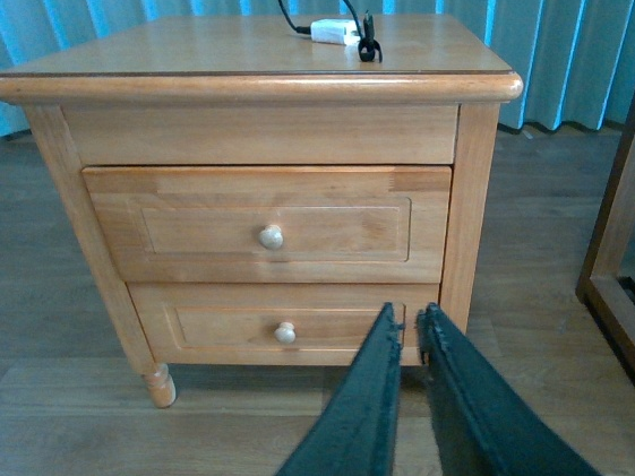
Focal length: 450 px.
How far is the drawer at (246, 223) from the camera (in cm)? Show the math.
Physical size ≈ 37.1 cm
Opposite edges: (99, 223), (445, 225)
Size in pixels = √((445 − 99)² + (225 − 223)²) = 346 px
Depth = focal length × physical size ÷ size in pixels = 450 × 37.1 ÷ 346 = 48.3 cm
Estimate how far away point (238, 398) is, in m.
0.683
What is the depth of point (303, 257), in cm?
50.3
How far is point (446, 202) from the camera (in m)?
0.463
